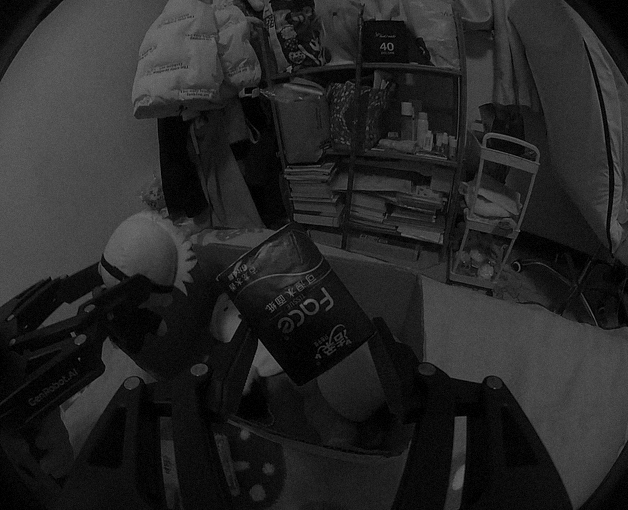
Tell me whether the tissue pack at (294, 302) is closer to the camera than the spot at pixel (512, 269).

Yes.

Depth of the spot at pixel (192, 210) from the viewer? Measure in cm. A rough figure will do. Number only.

93

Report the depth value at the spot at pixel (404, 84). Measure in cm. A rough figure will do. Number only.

76

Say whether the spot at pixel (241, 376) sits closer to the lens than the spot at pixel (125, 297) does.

Yes.

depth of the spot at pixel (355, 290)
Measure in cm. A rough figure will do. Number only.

22

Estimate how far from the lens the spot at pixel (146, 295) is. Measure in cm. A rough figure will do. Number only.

13

